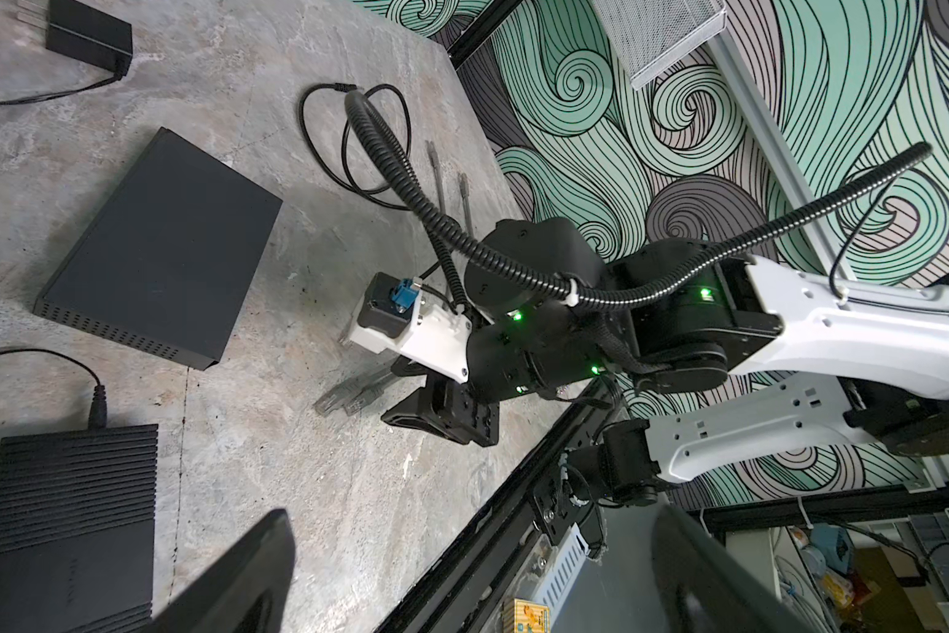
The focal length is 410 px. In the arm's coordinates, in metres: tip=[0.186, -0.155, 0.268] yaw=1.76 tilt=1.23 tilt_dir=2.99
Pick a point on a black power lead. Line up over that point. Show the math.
Black power lead: at (98, 410)
Where the gripper would land: (156, 579)
Error right in the picture: about -0.064 m
Error up in the picture: about 0.076 m
Picture right, in the arm's axes = (cos(yaw), sin(yaw)) = (cos(1.76), sin(1.76)) = (-0.188, 0.982)
Picture up, in the arm's axes = (-sin(yaw), cos(yaw)) = (-0.982, -0.188)
Move = error right * picture right + error up * picture up = -0.064 * (-0.188, 0.982) + 0.076 * (-0.982, -0.188) = (-0.063, -0.077) m
New position = tip + move = (0.186, -0.155) + (-0.063, -0.077) = (0.123, -0.232) m
Length of the move = sqrt((-0.063)^2 + (-0.077)^2) = 0.099 m
Lined up already (within 0.02 m)? 0.099 >= 0.02, so no
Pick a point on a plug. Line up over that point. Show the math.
Plug: at (90, 37)
Where the gripper would land: (156, 579)
Error right in the picture: about -0.176 m
Error up in the picture: about 0.322 m
Picture right, in the arm's axes = (cos(yaw), sin(yaw)) = (cos(1.76), sin(1.76)) = (-0.188, 0.982)
Picture up, in the arm's axes = (-sin(yaw), cos(yaw)) = (-0.982, -0.188)
Move = error right * picture right + error up * picture up = -0.176 * (-0.188, 0.982) + 0.322 * (-0.982, -0.188) = (-0.283, -0.233) m
New position = tip + move = (0.186, -0.155) + (-0.283, -0.233) = (-0.097, -0.388) m
Length of the move = sqrt((-0.283)^2 + (-0.233)^2) = 0.367 m
Lined up already (within 0.02 m)? 0.367 >= 0.02, so no
